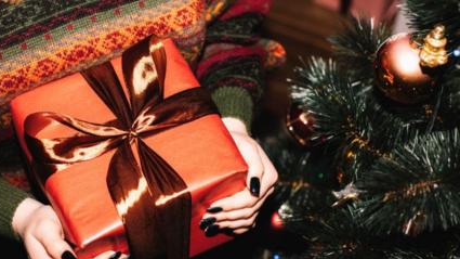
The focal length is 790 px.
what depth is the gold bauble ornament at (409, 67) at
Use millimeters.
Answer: Roughly 883 mm
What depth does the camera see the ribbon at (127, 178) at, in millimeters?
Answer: Roughly 894 mm
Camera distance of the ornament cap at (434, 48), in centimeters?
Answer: Roughly 85.4 cm
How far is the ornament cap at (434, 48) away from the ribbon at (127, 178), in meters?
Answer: Roughly 0.368 m
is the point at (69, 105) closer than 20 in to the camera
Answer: No
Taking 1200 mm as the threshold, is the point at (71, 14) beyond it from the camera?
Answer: No
